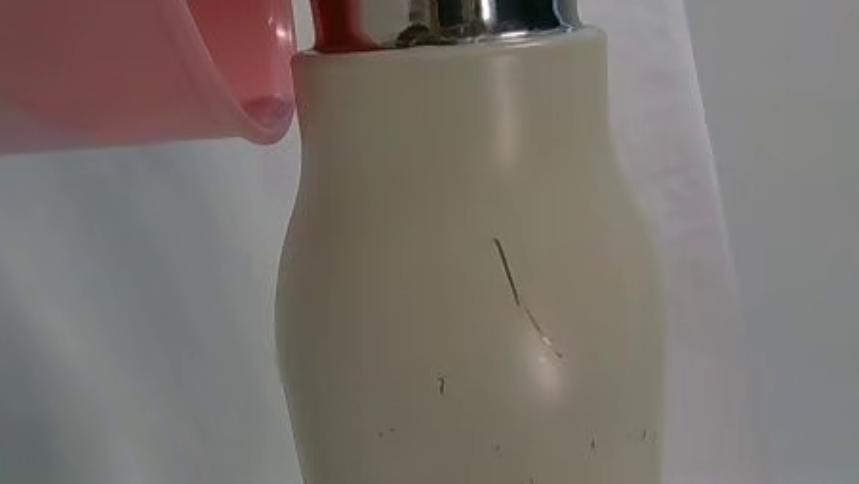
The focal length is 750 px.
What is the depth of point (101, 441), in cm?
20.5
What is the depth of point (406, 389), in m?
0.110
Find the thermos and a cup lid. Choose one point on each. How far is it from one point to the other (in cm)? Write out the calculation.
Thermos: pixel (471, 397), depth ~ 10.9 cm
Cup lid: pixel (82, 14), depth ~ 8.7 cm
Difference across the image ~ 6.5 cm
Depth difference = 10.9 - 8.7 = 2.2 cm
Total distance = sqrt(difference across the image**2 + depth difference**2) = sqrt(6.5**2 + 2.2**2) = 6.9 cm
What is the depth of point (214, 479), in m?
0.278
